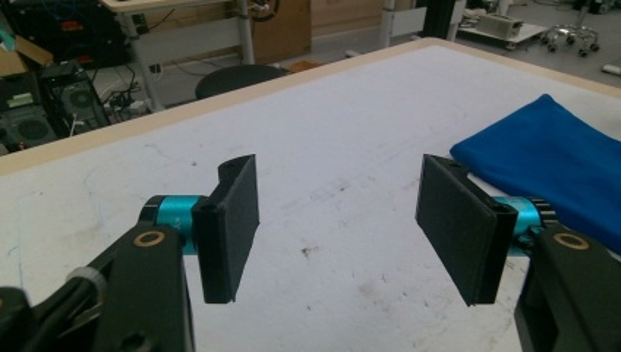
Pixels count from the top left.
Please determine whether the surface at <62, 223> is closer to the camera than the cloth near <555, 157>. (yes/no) Yes.
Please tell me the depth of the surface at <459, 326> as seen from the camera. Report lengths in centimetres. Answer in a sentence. In this image, the depth of the surface at <459, 326> is roughly 19.4 cm.
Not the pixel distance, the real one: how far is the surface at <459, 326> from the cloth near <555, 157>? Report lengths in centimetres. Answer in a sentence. From the surface at <459, 326> to the cloth near <555, 157> it is 22.7 cm.
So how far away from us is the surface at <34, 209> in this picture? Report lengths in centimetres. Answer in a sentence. The camera is separated from the surface at <34, 209> by 27.4 cm.
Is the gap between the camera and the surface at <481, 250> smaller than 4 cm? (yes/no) No.
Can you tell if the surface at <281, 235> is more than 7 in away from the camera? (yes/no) Yes.
